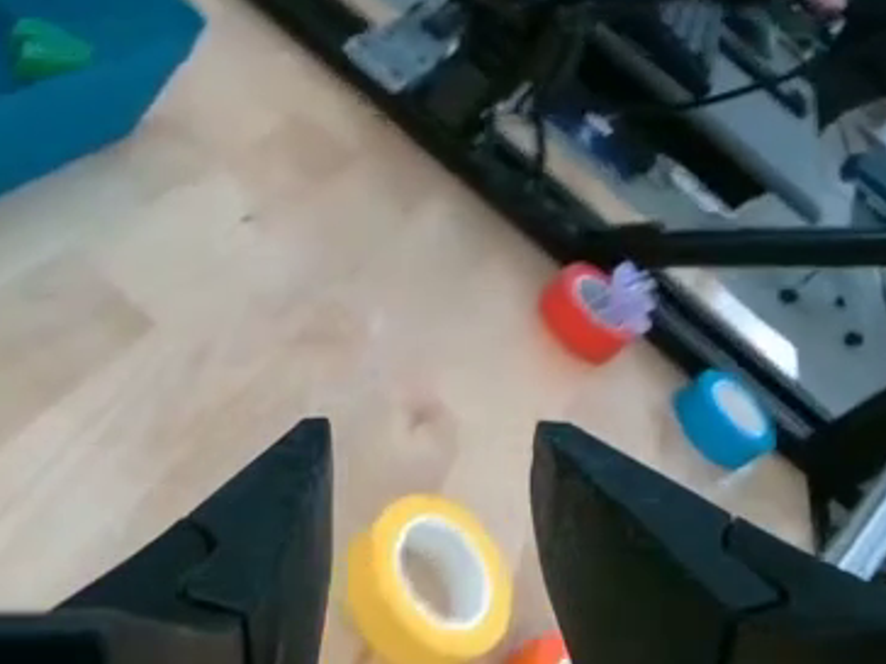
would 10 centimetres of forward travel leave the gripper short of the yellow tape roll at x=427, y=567 Yes
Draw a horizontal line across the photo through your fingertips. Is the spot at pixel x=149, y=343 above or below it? Above
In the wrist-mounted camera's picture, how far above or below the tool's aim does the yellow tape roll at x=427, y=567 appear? Down 15.2 centimetres
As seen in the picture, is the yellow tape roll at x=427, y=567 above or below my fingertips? Below
